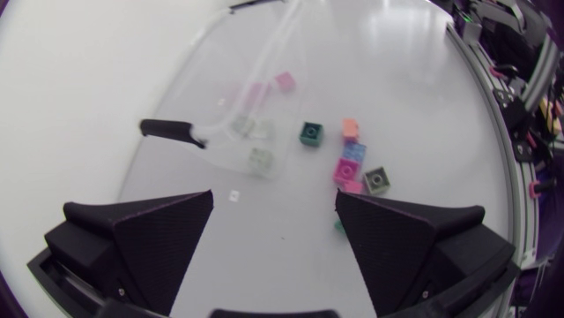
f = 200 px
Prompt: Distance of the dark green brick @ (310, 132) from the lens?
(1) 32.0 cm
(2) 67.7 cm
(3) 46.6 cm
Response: (1)

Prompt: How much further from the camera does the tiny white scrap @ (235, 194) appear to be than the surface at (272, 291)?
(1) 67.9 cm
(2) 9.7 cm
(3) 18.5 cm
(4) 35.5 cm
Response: (2)

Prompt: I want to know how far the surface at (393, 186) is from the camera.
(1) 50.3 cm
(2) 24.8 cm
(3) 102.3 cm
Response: (2)

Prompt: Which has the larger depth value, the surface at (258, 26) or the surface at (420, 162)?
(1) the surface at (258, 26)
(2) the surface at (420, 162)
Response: (1)

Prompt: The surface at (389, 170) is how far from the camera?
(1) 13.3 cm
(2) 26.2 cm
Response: (2)

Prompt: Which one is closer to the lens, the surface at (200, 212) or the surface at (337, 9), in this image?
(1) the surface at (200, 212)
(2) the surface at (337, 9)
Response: (1)

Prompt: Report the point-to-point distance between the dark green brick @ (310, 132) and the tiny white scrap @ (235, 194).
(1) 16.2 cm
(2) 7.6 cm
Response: (1)

